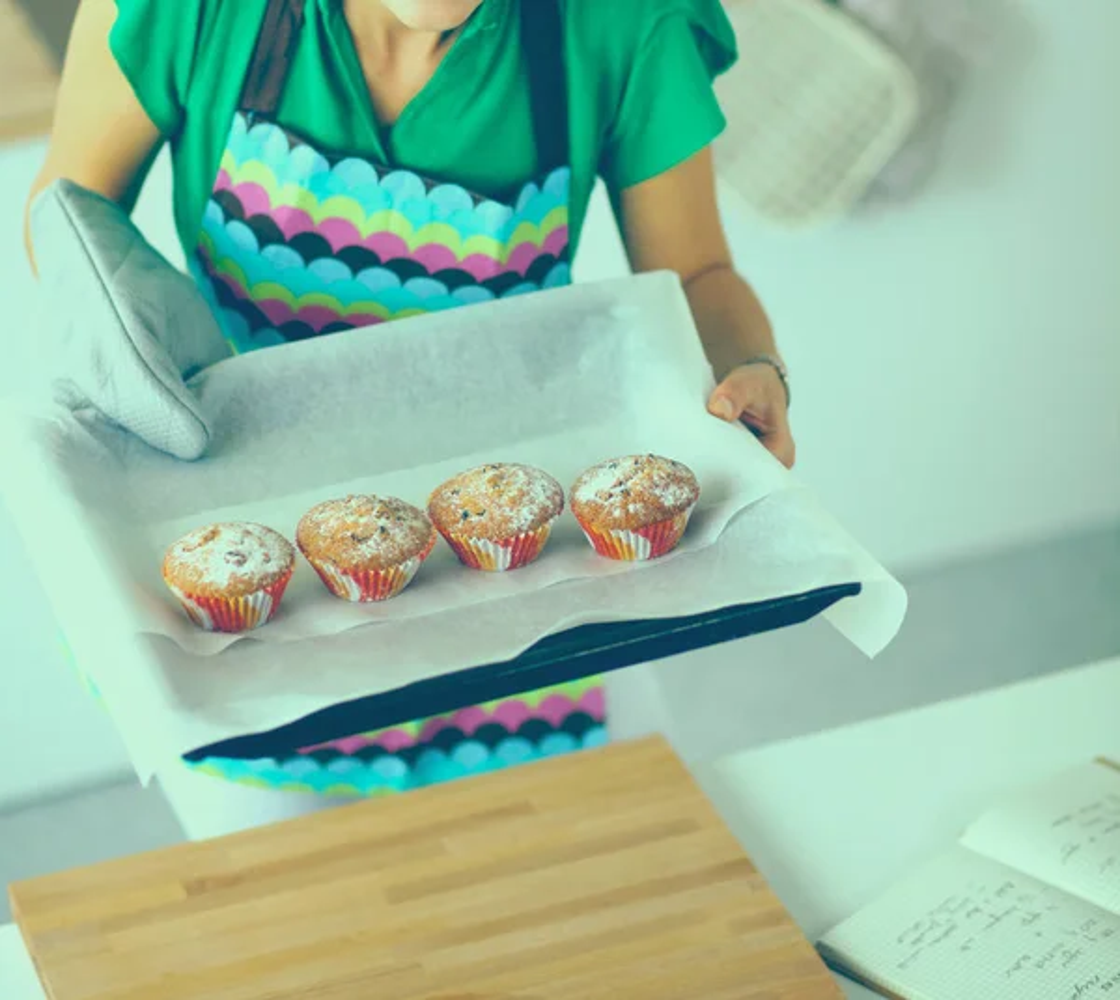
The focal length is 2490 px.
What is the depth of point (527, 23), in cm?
153.3
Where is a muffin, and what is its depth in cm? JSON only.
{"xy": [366, 545], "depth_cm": 133.5}
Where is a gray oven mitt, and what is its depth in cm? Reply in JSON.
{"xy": [122, 323], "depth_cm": 139.8}
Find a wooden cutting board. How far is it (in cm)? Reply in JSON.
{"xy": [443, 902], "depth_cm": 141.6}
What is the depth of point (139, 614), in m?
1.292
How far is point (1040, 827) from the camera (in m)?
1.474
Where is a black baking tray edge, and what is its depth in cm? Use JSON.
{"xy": [540, 668], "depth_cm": 130.6}
